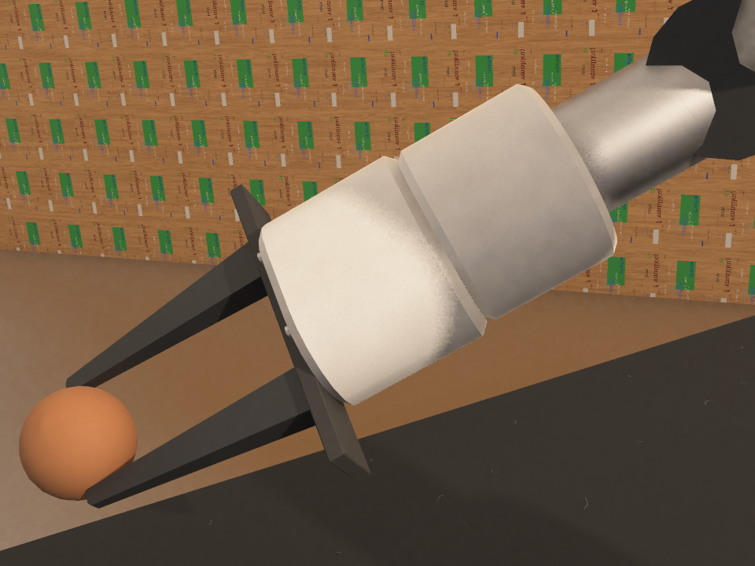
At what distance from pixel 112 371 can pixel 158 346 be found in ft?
0.07

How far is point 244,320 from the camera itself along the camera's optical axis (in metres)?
2.77

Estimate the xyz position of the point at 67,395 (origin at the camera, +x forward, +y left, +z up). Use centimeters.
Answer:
(33.5, 11.5, -4.2)

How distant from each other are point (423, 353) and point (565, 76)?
2.46m

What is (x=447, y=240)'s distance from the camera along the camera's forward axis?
0.29 metres

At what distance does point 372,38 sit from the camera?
9.154 ft

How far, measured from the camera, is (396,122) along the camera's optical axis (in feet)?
9.37

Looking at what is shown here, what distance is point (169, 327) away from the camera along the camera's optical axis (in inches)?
13.71

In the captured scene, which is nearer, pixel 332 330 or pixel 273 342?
pixel 332 330

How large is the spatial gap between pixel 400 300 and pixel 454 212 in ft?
0.11

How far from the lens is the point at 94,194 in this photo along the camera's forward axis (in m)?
3.37

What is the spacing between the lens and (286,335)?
318 mm

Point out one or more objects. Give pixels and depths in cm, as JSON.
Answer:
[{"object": "ball", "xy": [76, 441], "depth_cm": 32.4}]

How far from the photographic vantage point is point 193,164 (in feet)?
10.41

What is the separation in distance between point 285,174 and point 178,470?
2.78 metres

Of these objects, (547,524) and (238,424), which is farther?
(547,524)

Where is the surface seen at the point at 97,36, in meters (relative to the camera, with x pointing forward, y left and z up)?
(3.134, 0.969, 0.852)

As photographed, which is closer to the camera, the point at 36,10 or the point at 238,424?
the point at 238,424
